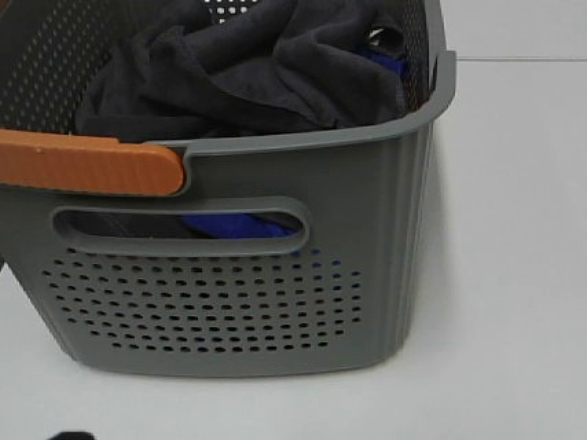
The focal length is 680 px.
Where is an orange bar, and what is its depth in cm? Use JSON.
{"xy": [59, 158], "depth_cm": 28.6}
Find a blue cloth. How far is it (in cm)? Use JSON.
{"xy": [230, 224], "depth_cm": 44.3}
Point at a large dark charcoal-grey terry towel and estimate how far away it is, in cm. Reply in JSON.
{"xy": [244, 62], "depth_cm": 53.4}
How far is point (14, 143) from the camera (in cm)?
28.3
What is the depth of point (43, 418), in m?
0.420
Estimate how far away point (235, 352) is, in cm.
41.1
